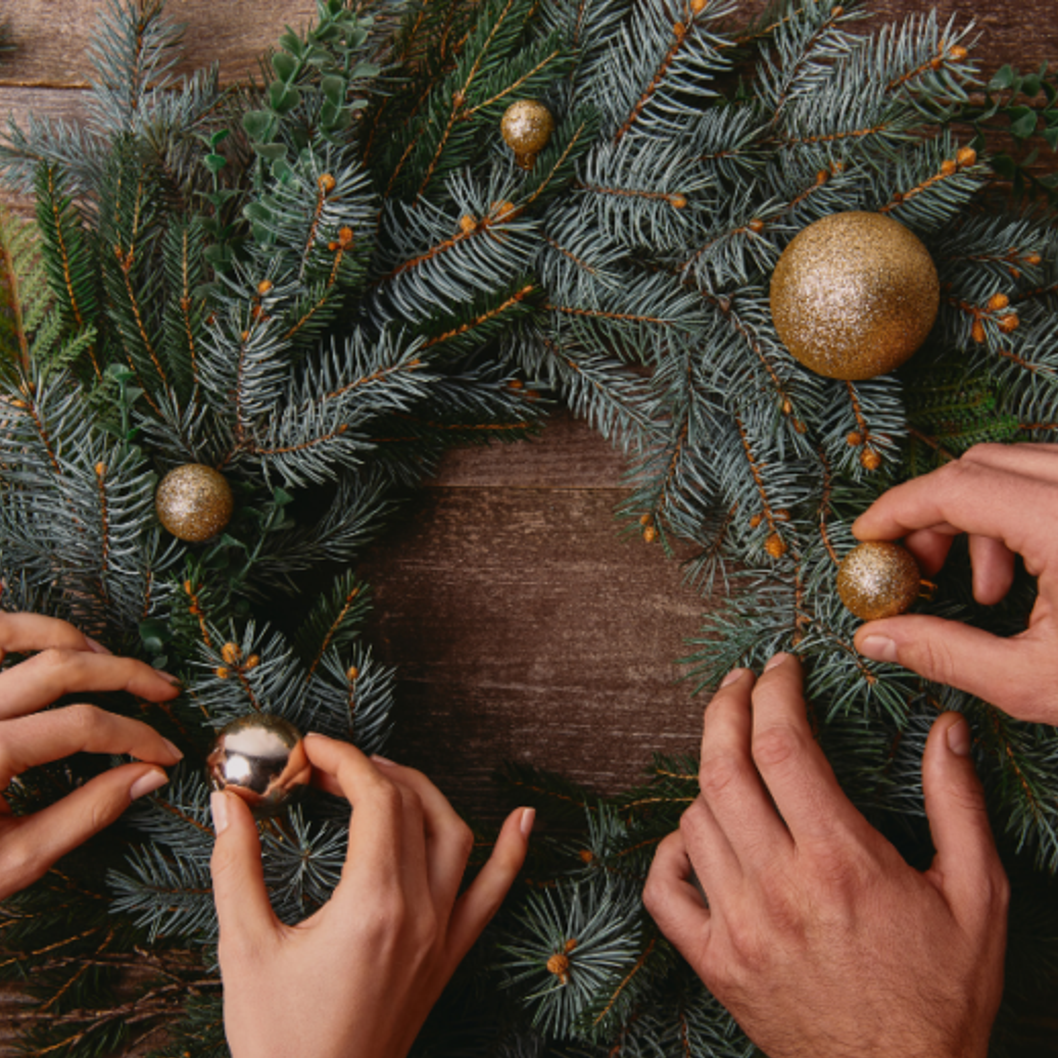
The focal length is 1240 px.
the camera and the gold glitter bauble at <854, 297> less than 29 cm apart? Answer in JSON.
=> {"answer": false}
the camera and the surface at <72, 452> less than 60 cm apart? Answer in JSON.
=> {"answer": true}
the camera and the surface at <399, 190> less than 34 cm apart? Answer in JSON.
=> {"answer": false}
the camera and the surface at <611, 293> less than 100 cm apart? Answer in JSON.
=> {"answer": true}
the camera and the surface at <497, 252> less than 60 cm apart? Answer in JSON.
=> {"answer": true}
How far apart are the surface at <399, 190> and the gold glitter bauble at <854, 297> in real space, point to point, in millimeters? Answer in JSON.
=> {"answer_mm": 179}
